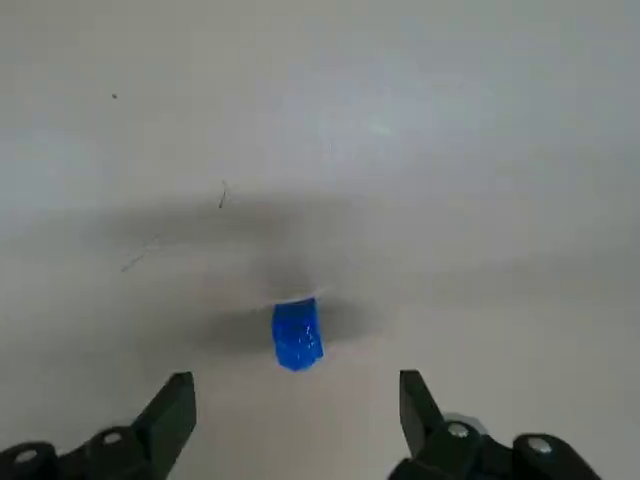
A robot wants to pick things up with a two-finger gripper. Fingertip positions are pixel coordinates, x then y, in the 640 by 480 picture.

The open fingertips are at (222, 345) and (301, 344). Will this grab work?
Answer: No

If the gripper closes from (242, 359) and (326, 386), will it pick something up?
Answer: No

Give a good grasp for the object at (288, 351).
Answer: [[261, 337], [334, 323]]

